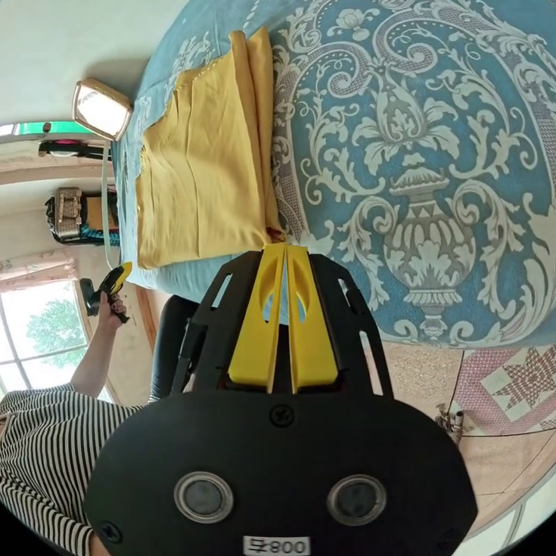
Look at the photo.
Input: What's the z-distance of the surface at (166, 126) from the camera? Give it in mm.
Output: Looks like 434 millimetres.
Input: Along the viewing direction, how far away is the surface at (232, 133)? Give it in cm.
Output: 27.8 centimetres or so.
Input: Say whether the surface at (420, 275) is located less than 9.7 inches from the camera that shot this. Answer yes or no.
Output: Yes.
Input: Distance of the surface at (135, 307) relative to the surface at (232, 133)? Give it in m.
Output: About 3.935 metres.
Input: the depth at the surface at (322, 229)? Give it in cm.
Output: That's 21.6 centimetres.
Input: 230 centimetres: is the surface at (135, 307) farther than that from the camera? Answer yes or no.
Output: Yes.
